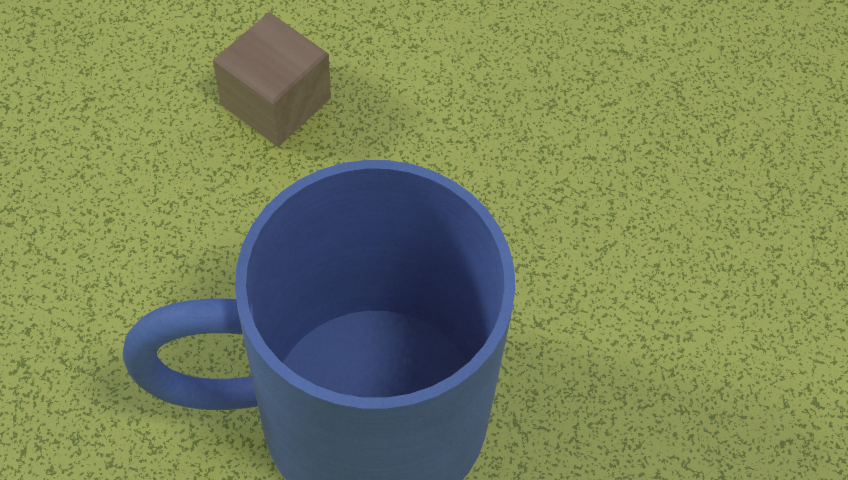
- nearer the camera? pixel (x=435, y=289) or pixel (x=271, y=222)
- Pixel (x=271, y=222) is closer to the camera.
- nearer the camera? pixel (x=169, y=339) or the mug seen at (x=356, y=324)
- Pixel (x=169, y=339) is closer to the camera.
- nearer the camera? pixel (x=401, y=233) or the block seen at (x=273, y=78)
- Pixel (x=401, y=233) is closer to the camera.
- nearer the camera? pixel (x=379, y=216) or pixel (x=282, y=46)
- Pixel (x=379, y=216) is closer to the camera.
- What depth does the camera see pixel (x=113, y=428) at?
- Maybe 42.9 centimetres.
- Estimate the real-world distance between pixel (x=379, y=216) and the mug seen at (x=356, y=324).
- approx 6.6 centimetres
